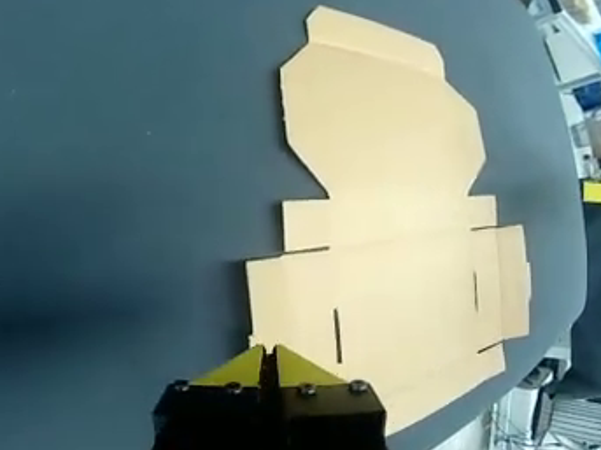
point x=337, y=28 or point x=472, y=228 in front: point x=337, y=28
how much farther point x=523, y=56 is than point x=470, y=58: 0.11 m
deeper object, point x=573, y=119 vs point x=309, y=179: point x=573, y=119
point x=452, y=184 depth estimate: 0.37 m
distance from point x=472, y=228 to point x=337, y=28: 0.26 m
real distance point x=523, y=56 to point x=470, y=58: 0.23 m
